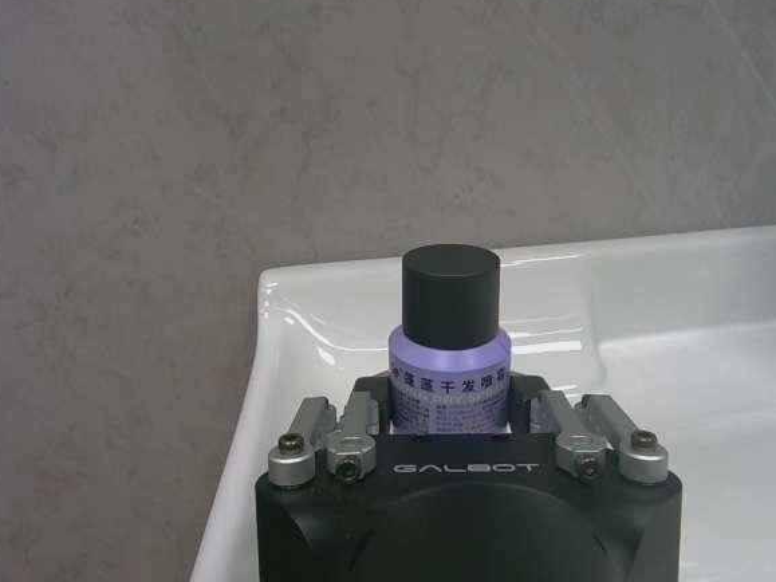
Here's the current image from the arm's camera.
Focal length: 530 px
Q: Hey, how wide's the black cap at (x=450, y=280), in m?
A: 0.033
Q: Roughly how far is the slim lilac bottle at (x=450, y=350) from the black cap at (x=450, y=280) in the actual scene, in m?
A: 0.025
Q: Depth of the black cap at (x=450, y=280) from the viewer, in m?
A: 0.172
